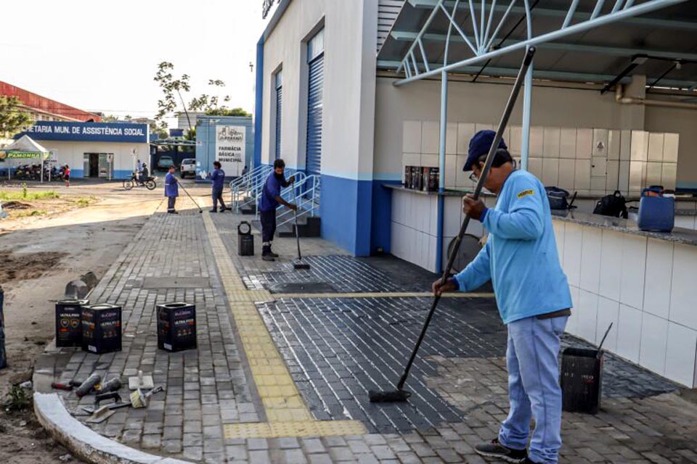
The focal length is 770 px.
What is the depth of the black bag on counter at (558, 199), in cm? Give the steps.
Endpoints: (546, 195), (576, 195)
True size ~ 35.8 cm
Apparent size = 576 - 546 = 30 px
Depth = focal length * true size / apparent size = 770 * 35.8 / 30 = 918.9 cm
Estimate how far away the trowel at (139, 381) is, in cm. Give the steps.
Endpoints: (128, 380), (153, 380)
True size ~ 20.0 cm
Apparent size = 153 - 128 = 25 px
Depth = focal length * true size / apparent size = 770 * 20.0 / 25 = 616.0 cm
